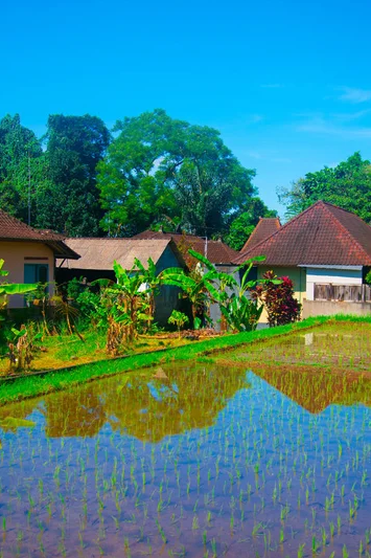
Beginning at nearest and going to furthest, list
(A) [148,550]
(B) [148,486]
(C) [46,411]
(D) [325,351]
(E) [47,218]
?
(A) [148,550], (B) [148,486], (C) [46,411], (D) [325,351], (E) [47,218]

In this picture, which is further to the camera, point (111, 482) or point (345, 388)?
point (345, 388)

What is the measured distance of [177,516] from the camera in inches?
216

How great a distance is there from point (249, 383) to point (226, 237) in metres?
39.4

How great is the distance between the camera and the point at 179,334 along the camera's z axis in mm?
18483

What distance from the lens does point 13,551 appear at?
484 cm

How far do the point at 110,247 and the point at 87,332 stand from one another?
280 inches

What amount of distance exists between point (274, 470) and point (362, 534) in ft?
5.12

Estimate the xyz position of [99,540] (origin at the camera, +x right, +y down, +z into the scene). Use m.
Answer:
(-0.65, 1.98, 5.02)

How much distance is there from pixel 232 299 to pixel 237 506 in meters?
13.9

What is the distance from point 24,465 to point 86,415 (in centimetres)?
214

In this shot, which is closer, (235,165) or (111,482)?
(111,482)

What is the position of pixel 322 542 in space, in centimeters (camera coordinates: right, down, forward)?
(104, 201, 502)

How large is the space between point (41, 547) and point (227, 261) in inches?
1292

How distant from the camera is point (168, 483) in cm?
625

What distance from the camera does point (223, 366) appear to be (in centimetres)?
1312

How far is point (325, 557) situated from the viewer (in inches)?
188

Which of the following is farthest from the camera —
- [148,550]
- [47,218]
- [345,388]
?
[47,218]

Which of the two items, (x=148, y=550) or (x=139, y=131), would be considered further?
(x=139, y=131)

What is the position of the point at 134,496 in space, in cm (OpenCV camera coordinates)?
(-46, 193, 589)

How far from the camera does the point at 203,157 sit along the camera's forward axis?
214ft

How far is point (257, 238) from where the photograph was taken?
4119 cm

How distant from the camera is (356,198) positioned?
140 ft
